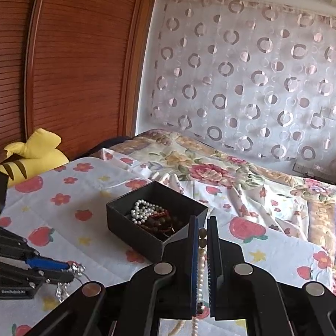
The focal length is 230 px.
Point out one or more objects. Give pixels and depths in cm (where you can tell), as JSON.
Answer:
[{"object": "yellow plush toy", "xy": [29, 154], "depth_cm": 73.9}, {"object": "wooden wardrobe", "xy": [17, 46]}, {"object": "pearl necklace", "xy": [194, 321]}]

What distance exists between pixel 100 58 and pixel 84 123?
368 millimetres

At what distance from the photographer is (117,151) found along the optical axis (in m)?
1.253

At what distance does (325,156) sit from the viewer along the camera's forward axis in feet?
5.644

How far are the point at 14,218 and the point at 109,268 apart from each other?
0.231 meters

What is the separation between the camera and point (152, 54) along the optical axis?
220.7 centimetres

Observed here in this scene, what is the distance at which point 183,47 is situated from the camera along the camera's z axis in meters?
2.031

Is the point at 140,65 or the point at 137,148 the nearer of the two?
the point at 137,148

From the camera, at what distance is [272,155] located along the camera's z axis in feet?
6.555

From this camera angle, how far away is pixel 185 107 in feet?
7.375

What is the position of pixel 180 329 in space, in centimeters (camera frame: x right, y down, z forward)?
(0.7, 20.3, 23.6)

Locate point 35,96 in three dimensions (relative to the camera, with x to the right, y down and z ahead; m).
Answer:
(-0.597, -0.305, 0.857)

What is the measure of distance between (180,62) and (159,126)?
725mm

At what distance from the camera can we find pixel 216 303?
0.219 ft

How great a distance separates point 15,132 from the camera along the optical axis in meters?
0.852

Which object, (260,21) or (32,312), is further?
(260,21)

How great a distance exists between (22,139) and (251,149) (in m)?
1.887
